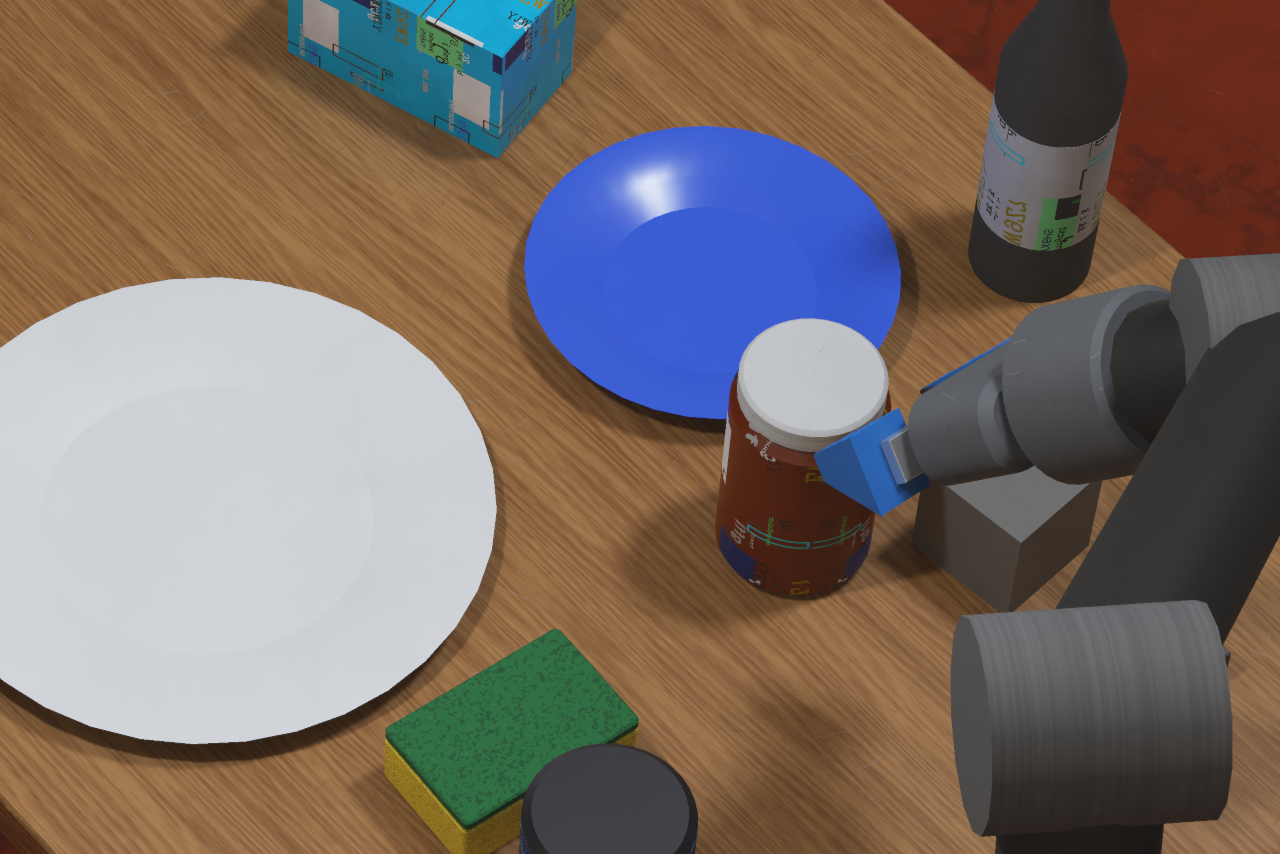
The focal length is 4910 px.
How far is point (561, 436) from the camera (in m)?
2.31
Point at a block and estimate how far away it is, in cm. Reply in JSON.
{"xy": [1005, 532], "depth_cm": 221.3}
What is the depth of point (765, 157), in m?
2.40
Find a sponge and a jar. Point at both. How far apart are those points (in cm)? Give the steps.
Sponge: at (501, 740), depth ≈ 215.5 cm
Jar: at (775, 464), depth ≈ 217.7 cm
Difference across the image ≈ 17.1 cm
Depth difference = 217.7 - 215.5 = 2.2 cm
Straight-line distance = √(difference across the image² + depth difference²) = √(17.1² + 2.2²) = 17.2 cm
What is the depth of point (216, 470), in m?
2.28
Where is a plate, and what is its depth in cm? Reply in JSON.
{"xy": [229, 510], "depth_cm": 226.4}
